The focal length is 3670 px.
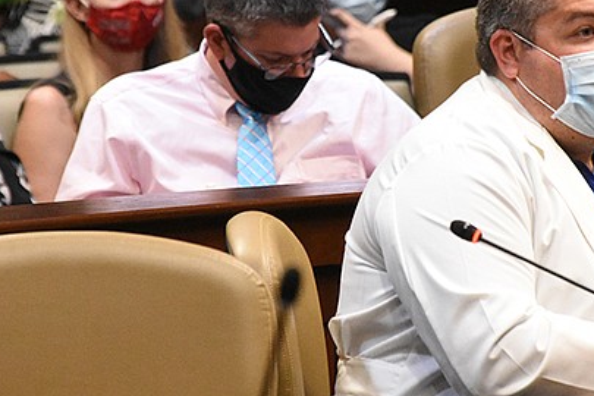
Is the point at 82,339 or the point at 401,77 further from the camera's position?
the point at 401,77

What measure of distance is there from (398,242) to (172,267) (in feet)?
0.97

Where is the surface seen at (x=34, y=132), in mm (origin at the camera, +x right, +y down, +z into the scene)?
(-574, -143, 8027)

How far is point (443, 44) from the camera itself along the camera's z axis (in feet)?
27.7

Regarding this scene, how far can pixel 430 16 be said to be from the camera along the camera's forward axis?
10.7 m

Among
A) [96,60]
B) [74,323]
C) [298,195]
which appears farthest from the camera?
[96,60]

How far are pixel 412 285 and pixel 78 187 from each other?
8.43 feet

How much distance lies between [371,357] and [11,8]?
6614mm

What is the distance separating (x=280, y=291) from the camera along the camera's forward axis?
376cm

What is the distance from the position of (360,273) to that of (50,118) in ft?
10.3

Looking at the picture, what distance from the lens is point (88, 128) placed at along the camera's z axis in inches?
289

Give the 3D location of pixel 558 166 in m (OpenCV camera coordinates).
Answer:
(0.36, -0.04, 5.00)

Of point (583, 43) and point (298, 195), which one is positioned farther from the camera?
point (298, 195)

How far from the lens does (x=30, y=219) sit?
226 inches

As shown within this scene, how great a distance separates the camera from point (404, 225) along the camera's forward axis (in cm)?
473

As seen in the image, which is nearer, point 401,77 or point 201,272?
point 201,272

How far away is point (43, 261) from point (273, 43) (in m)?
2.50

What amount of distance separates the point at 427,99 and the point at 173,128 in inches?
49.7

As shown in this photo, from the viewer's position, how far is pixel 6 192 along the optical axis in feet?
25.3

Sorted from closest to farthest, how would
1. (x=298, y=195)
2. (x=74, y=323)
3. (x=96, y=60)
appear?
(x=74, y=323) → (x=298, y=195) → (x=96, y=60)

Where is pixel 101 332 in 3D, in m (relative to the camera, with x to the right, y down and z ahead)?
(-0.25, 0.17, 4.72)

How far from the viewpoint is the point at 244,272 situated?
475cm

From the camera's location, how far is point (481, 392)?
459 cm
